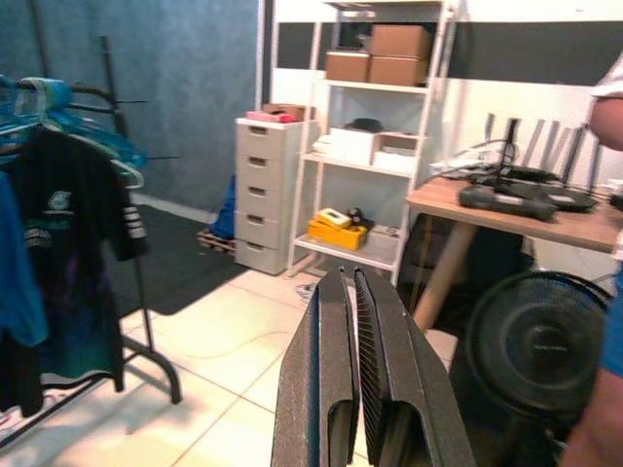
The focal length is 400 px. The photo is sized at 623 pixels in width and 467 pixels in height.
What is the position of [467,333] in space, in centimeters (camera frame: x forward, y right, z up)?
(88.9, 35.5, -24.8)

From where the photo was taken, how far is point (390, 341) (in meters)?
0.08

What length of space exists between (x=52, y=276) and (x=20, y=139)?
0.29 m

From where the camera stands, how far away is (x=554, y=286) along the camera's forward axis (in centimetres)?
87.2

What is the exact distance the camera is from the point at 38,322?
2.430ft

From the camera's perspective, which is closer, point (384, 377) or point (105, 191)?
point (384, 377)

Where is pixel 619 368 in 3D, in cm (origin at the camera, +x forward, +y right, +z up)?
(62.6, 49.3, -23.2)

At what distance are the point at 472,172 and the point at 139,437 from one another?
3.810ft

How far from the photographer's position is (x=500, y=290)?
0.89m

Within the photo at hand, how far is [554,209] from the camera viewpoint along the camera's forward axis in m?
0.87

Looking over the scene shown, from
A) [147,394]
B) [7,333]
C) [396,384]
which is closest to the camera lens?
[396,384]

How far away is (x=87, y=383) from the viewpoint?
1.07m

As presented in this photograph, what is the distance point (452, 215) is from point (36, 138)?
2.938 feet

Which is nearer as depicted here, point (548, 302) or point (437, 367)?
point (437, 367)

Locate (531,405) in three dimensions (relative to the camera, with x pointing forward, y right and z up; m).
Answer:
(0.827, 0.466, -0.386)

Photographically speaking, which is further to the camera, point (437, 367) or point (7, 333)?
point (7, 333)

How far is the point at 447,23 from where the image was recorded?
1565 millimetres

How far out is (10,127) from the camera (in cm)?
76.4

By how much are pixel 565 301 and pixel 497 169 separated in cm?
36.9

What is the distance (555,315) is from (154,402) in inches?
42.58

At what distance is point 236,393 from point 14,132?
2.905 ft

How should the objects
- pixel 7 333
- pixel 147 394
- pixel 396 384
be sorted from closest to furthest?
pixel 396 384, pixel 7 333, pixel 147 394

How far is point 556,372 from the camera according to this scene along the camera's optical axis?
32.68 inches
